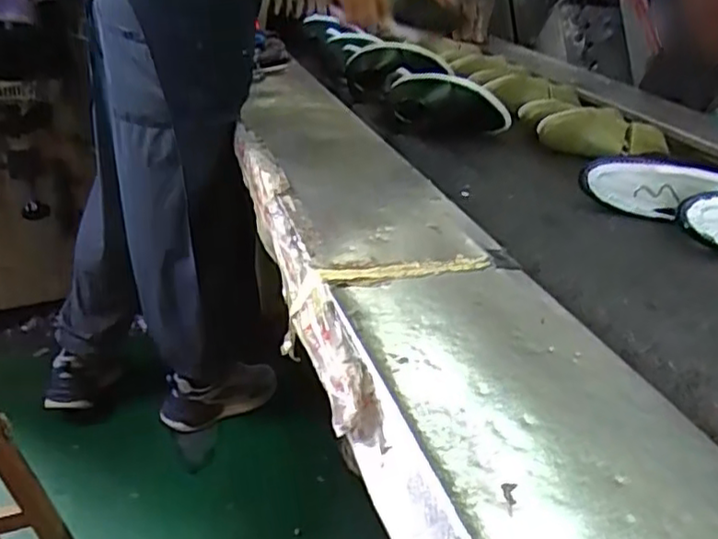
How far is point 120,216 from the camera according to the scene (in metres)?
1.496

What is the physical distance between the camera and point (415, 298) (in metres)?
0.667

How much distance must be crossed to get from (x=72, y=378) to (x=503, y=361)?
116.1 centimetres

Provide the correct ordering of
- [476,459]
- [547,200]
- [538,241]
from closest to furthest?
[476,459], [538,241], [547,200]

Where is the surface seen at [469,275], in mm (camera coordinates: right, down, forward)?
(119, 7, 722)

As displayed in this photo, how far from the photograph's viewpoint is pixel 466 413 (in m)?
0.508

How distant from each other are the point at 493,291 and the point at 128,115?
0.741m

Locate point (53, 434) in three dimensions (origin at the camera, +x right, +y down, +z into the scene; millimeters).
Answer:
(-641, 346, 1415)

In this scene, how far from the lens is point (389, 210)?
32.34 inches

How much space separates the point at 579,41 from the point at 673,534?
2406 millimetres

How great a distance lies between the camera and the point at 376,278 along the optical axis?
69.9 cm

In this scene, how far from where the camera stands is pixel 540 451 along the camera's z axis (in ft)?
1.541

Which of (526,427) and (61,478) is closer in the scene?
(526,427)

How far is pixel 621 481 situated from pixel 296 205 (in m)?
0.532

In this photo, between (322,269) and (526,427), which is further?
(322,269)

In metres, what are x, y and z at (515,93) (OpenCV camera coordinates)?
(0.393, -0.442, 1.693)

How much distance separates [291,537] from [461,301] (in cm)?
76.6

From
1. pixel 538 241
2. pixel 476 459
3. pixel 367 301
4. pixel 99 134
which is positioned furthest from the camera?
pixel 99 134

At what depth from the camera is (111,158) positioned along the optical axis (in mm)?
1320

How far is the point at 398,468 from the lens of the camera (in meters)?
0.459

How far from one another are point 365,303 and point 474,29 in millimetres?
2095

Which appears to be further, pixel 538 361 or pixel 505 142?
pixel 505 142

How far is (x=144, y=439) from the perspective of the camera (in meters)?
1.442
